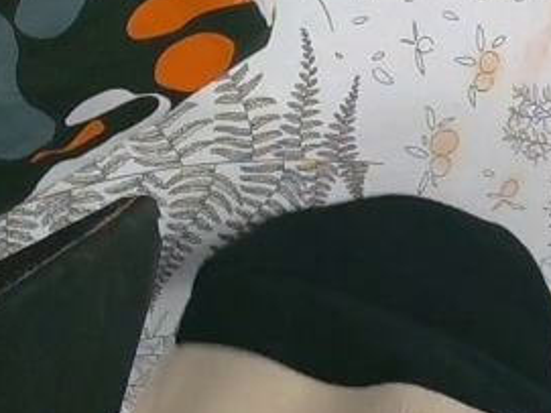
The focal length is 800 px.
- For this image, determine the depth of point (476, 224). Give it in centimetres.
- around 32.9 cm
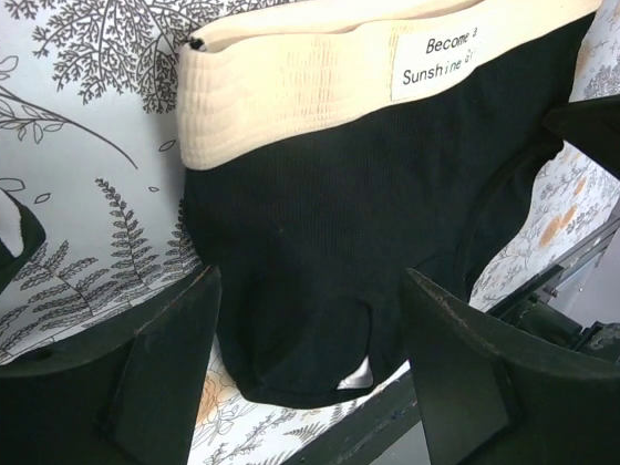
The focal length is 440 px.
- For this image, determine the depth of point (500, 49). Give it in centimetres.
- around 21.9 cm
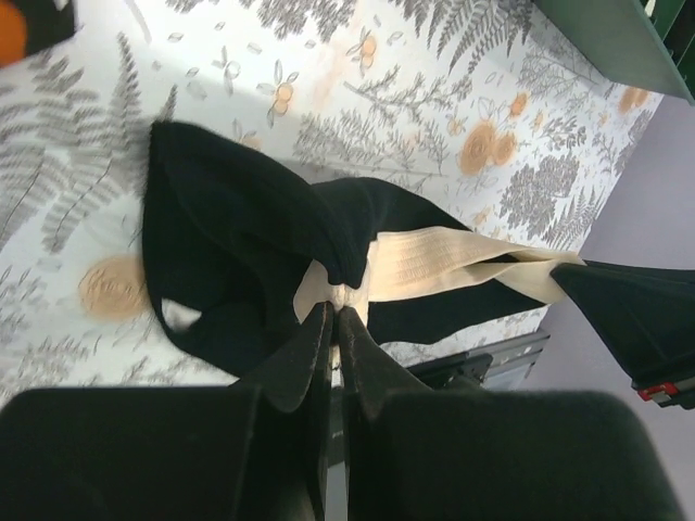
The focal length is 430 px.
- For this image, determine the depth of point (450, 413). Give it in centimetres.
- around 3.3 cm
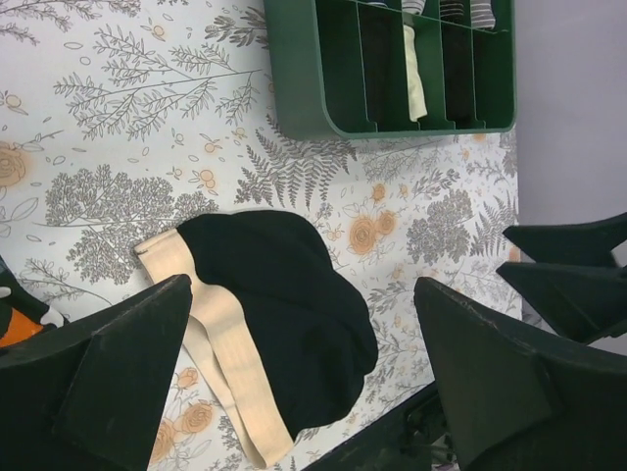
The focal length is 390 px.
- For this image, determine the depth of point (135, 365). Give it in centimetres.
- around 10.4 cm
